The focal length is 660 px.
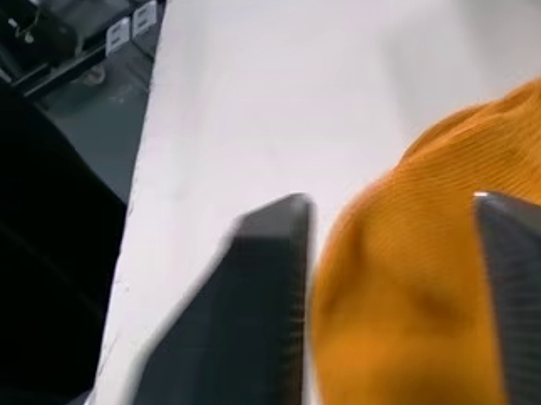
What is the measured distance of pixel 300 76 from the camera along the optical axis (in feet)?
0.712

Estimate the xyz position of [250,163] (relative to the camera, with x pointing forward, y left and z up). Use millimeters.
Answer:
(206, 6, 12)

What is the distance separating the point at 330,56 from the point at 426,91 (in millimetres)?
45

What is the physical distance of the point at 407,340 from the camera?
0.121 metres

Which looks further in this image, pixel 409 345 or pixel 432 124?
pixel 432 124

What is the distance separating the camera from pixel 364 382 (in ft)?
0.395

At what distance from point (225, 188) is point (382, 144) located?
2.13 inches

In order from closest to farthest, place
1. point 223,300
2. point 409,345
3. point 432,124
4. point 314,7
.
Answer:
point 223,300, point 409,345, point 432,124, point 314,7

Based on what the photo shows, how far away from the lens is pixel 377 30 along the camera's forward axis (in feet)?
0.682

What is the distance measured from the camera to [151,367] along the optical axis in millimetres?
68

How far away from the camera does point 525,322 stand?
7.8cm

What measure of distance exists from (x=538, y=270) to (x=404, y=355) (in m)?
0.050

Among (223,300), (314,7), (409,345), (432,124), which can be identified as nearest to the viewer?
(223,300)

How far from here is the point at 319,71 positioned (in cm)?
21.3

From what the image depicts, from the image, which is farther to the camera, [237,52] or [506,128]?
[237,52]

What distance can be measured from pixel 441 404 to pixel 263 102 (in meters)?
0.131

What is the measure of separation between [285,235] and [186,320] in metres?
0.017

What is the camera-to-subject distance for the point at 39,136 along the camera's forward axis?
818 millimetres

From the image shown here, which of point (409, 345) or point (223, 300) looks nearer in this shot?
point (223, 300)

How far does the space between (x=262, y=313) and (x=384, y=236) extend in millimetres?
71

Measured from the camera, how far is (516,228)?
8.1 cm

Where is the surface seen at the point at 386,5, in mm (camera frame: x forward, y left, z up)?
(213, -39, 66)

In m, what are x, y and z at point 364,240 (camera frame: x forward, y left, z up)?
(0.143, -0.021, -0.008)
